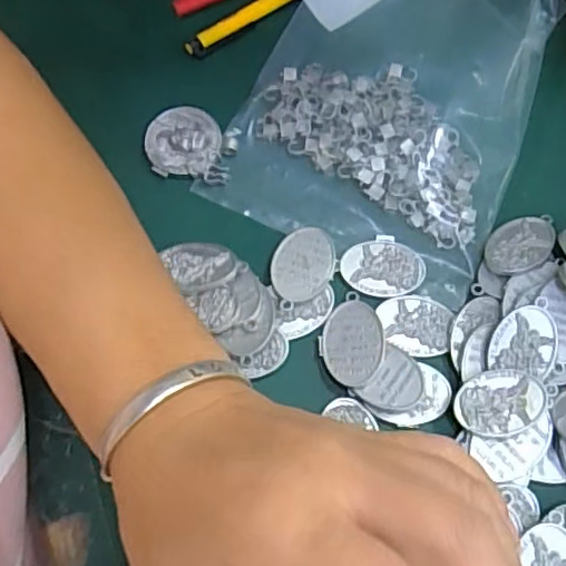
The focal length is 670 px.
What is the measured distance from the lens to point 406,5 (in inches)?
15.12

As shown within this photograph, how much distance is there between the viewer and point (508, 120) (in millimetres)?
348

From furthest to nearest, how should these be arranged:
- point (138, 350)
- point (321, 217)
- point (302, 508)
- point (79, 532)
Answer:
point (321, 217) → point (79, 532) → point (138, 350) → point (302, 508)

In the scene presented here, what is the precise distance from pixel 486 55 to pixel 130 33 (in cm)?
20.0

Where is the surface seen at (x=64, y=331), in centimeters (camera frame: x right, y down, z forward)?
(-7.3, 1.6, 23.4)

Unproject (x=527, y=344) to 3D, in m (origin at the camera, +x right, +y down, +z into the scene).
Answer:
(0.114, 0.028, 0.305)

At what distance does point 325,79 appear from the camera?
36.2 cm

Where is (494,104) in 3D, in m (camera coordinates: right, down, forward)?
(0.114, -0.097, 0.349)

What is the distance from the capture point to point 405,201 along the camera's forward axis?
0.34 m

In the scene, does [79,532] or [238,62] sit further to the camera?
[238,62]

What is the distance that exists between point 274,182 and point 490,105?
0.407ft

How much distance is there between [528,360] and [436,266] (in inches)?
2.55

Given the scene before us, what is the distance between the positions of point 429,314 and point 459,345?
2.1 centimetres

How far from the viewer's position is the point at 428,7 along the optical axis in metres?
0.38

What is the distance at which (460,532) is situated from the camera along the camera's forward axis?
169 millimetres

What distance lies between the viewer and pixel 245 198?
1.136 feet

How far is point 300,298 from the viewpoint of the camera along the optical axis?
32.4 centimetres

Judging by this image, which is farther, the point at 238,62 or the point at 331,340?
the point at 238,62

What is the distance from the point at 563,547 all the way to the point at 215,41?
30.7cm

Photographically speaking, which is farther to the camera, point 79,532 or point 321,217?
point 321,217

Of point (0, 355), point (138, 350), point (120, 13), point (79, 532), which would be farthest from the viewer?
point (120, 13)

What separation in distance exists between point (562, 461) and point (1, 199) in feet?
0.84

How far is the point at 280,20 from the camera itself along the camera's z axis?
38.0 centimetres
